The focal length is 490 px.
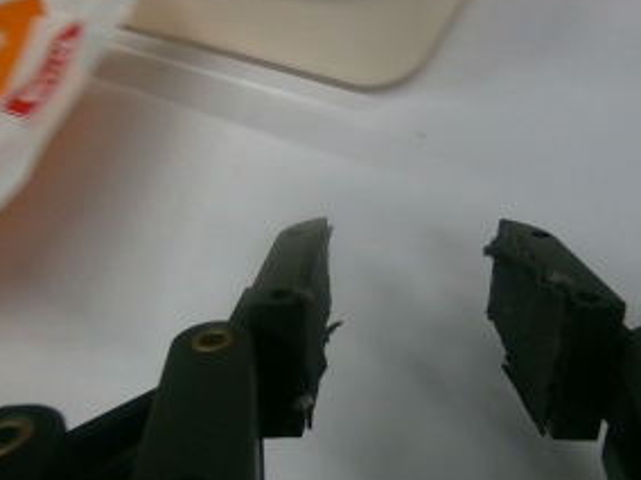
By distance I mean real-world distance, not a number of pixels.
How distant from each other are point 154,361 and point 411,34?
0.141 m

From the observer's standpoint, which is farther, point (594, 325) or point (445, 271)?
point (445, 271)

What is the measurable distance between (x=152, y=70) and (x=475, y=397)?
200 mm

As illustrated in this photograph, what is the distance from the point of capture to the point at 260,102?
207 mm

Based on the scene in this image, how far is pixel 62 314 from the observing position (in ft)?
0.580

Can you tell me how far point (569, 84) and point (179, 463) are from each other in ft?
0.594

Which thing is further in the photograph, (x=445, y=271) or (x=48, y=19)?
(x=48, y=19)

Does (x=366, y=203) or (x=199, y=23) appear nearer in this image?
(x=366, y=203)

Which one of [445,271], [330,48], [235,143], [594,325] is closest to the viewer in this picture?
[594,325]

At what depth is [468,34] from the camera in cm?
19.8

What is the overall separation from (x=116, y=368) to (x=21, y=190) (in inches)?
3.97

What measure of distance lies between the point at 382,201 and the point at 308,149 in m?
0.039

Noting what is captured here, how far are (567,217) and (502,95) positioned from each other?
0.057 metres

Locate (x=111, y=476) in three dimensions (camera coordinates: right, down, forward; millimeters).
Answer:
(-26, 29, 63)

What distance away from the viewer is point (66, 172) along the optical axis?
21.3cm

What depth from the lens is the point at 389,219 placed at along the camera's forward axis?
0.537 feet

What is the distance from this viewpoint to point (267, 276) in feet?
0.273

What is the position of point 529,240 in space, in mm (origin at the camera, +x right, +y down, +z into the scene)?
(39, 0, 89)

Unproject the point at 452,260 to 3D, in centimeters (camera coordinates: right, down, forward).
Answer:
(4.2, 0.6, 15.1)

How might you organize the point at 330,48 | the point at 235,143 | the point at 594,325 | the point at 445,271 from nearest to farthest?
the point at 594,325 < the point at 445,271 < the point at 330,48 < the point at 235,143

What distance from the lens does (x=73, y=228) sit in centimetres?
19.6

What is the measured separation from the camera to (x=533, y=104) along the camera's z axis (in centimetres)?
17.3

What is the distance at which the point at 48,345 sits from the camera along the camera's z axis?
0.172 metres
